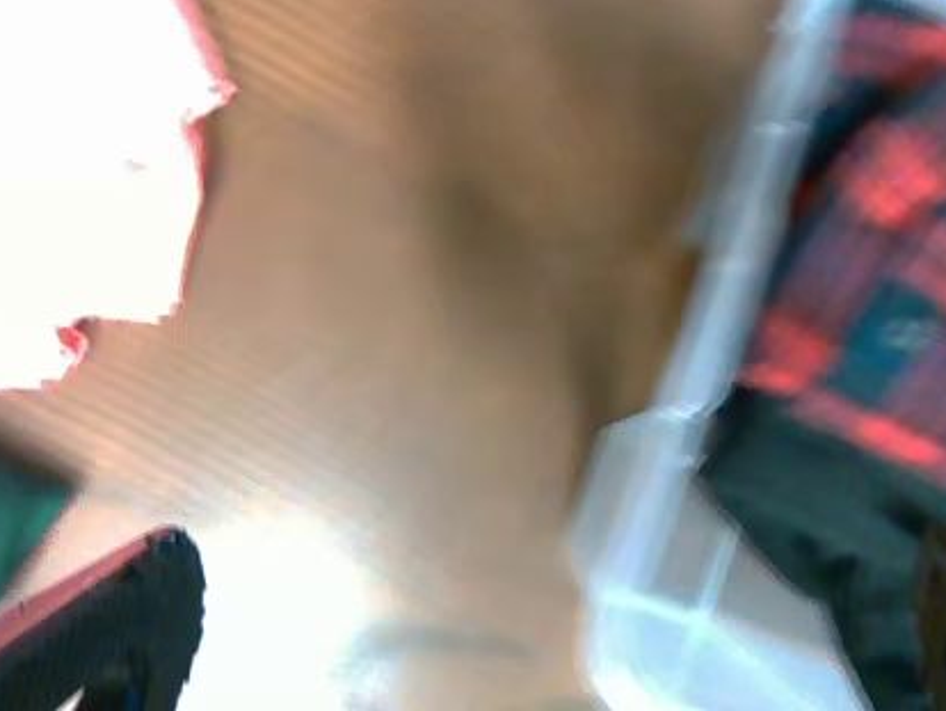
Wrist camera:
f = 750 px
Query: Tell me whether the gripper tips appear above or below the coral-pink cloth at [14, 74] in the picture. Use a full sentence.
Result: The gripper tips appear below the coral-pink cloth at [14, 74] in the picture.
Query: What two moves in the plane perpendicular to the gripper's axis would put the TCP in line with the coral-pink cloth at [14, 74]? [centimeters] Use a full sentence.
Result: Aligning the claw with the coral-pink cloth at [14, 74] in the tool frame takes 20.9cm to the left and 2.5cm up.
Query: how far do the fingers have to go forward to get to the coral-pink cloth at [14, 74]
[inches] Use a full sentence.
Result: Only counting the approach direction, the coral-pink cloth at [14, 74] is forward of the fingertip plane by 9.1in.
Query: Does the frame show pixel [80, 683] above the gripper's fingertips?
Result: No.
